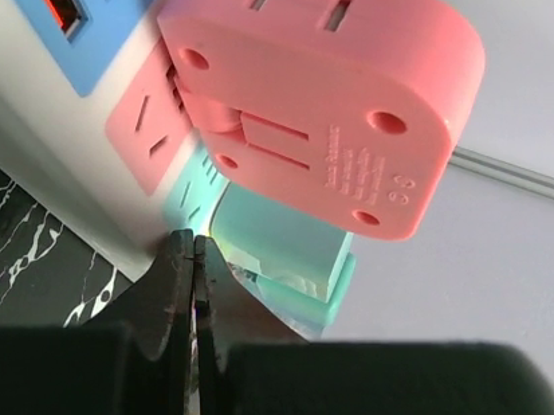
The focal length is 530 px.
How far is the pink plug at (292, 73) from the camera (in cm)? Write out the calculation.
Real span: about 5.3 cm
Endpoints: (158, 18), (456, 140)
Span in pixels = sqrt((456 - 158)^2 + (140 - 18)^2) = 322 px
Depth = focal length * real span / span in pixels = 530 * 5.3 / 322 = 8.7 cm
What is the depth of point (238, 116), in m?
0.112
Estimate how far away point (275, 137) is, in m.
0.106
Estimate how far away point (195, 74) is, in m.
0.101
